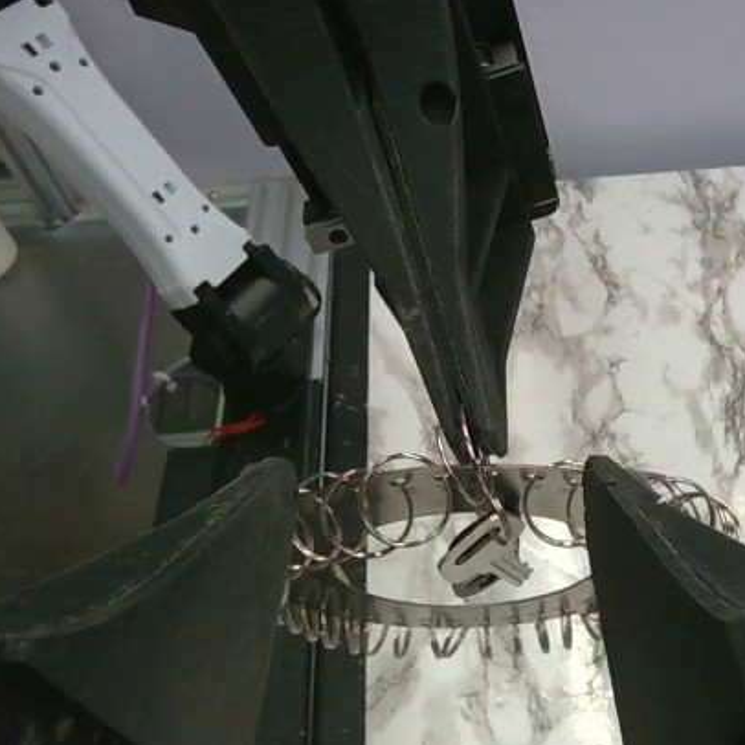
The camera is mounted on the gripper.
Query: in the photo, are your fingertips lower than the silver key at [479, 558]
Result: No
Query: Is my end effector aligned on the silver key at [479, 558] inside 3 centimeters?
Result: No
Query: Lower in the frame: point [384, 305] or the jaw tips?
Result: The jaw tips
